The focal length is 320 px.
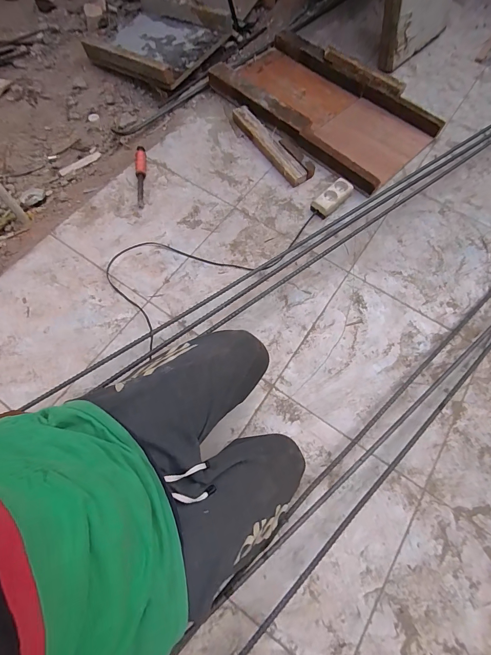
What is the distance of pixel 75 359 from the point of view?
0.80 m

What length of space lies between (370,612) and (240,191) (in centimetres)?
109.3

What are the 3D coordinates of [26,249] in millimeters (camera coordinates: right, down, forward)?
(-635, -225, 934)

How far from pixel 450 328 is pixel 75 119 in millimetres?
1484

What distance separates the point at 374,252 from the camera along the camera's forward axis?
37.15 inches

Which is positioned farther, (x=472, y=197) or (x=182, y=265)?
(x=472, y=197)

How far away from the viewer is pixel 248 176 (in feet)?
3.42

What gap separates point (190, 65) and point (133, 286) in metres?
0.96

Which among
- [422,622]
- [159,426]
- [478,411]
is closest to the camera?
[159,426]

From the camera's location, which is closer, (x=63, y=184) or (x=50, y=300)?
(x=50, y=300)

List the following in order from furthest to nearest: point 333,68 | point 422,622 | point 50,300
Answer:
point 333,68 > point 50,300 > point 422,622

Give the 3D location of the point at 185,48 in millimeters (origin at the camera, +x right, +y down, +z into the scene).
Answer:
(-237, -1109, 1282)

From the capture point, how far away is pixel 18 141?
1.19 meters

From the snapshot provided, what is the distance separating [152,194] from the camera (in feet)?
3.35

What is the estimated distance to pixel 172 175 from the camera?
1042mm

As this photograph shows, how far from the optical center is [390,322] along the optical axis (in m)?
0.87

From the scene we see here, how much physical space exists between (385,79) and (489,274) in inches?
30.11

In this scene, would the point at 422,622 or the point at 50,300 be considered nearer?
the point at 422,622

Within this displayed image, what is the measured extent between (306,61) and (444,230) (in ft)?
2.71

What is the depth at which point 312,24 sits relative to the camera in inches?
55.11

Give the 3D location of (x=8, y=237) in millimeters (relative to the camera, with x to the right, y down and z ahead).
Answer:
(-720, -275, 981)

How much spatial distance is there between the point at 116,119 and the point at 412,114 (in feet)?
3.55

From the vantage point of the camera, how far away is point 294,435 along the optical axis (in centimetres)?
75.1
